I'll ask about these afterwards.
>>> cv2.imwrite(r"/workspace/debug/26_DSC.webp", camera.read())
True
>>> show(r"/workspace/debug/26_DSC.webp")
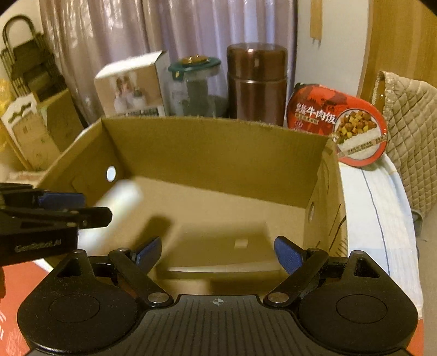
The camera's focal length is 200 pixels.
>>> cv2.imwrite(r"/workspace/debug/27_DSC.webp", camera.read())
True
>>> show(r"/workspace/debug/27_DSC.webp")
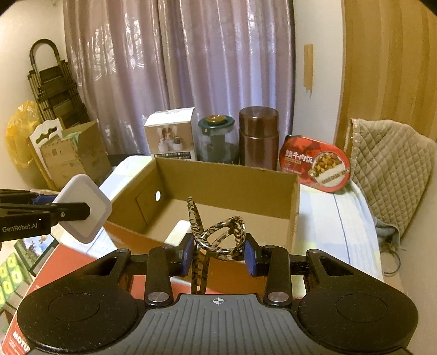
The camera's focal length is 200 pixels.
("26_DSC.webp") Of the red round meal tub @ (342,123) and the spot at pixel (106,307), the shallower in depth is the spot at pixel (106,307).
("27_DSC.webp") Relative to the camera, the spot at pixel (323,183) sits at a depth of 50.5 cm.
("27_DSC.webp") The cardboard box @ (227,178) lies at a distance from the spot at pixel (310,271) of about 36.6 cm.
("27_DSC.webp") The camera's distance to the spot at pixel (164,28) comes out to 100.0 cm.
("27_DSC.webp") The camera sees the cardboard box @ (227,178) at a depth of 43.7 cm.
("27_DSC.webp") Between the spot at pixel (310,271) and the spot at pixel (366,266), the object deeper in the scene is the spot at pixel (366,266).
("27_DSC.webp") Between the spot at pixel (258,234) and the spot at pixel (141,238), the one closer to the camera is the spot at pixel (141,238).
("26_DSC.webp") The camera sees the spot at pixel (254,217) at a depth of 28.6 cm.
